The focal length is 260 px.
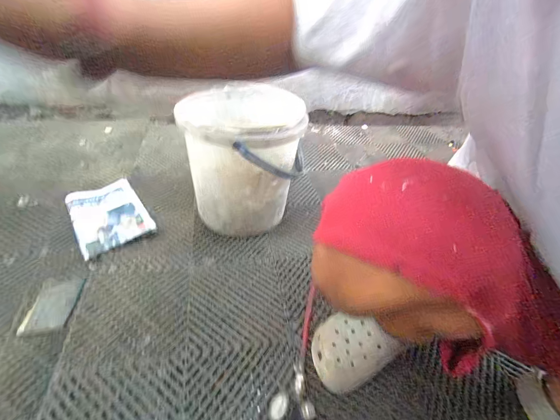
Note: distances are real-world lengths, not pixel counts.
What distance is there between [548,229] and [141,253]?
27.67 inches

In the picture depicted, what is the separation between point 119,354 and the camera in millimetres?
462

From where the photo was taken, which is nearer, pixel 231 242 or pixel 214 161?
pixel 214 161

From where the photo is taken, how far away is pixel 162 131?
1.06m

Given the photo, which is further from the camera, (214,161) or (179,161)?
(179,161)

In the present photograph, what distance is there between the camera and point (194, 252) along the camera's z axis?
680mm

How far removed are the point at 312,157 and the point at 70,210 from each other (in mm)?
850

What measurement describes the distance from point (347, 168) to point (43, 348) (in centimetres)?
102.0

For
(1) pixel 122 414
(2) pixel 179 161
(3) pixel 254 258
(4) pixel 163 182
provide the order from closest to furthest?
(1) pixel 122 414 → (3) pixel 254 258 → (4) pixel 163 182 → (2) pixel 179 161

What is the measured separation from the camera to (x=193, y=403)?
43.2 cm

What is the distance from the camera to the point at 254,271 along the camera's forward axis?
2.129ft

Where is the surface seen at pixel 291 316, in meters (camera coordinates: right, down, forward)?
(0.025, 0.233, 0.571)

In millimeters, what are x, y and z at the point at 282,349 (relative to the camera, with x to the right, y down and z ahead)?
(6, 276, 515)

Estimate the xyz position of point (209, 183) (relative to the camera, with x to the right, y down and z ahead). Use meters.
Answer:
(-0.164, -0.061, 0.604)

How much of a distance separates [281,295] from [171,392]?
0.899 feet

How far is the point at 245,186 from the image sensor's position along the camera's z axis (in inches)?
24.10

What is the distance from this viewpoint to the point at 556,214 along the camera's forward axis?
19.6 cm

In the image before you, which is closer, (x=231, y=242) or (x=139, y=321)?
(x=139, y=321)

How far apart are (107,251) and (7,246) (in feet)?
0.86

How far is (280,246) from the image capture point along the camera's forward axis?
72.1 centimetres

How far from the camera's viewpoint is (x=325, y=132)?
4.374ft

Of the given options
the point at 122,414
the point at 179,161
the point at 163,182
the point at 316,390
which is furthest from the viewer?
the point at 179,161

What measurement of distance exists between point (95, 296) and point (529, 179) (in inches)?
27.33
